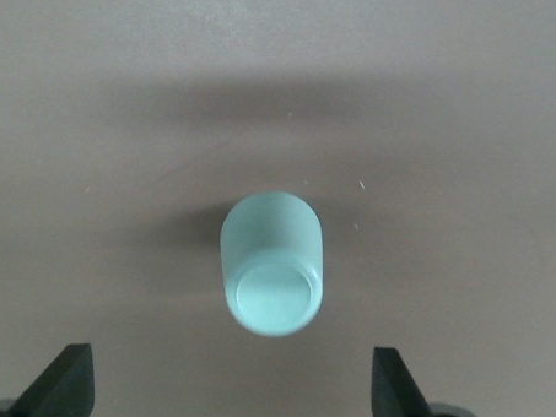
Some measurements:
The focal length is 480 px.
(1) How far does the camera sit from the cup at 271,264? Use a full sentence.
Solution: Looking through the camera, the cup at 271,264 is about 26.5 centimetres away.
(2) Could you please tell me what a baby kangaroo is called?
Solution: A joey
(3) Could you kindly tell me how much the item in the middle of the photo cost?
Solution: I'm sorry, but the photo can't tell me what it cost.
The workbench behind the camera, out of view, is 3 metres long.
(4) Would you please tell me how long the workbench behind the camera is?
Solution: The workbench behind the camera is 3 metres long.
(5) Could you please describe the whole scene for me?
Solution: A single mint-coloured cup sits near the middle of a plain grey-brown surface with a few small pale specks on it. Two dark gripper fingers reach in from the lower left and lower right corners. Soft shadows fall across the surface around the cup.
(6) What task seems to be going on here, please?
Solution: Apparently, reaching to pick up a cup
